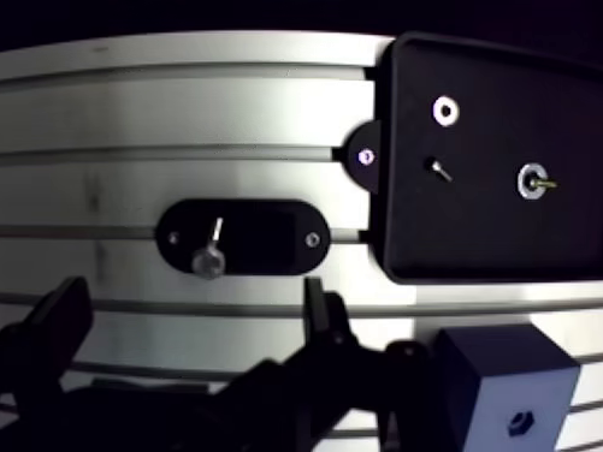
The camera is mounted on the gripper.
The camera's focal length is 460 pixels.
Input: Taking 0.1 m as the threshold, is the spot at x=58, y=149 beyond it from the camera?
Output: yes
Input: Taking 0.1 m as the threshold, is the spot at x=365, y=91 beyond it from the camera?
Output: yes
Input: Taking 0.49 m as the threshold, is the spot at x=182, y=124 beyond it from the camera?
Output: no
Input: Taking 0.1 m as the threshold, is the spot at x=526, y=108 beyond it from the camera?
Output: yes
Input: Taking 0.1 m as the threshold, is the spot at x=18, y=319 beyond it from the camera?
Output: yes
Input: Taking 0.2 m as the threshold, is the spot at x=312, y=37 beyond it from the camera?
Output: yes
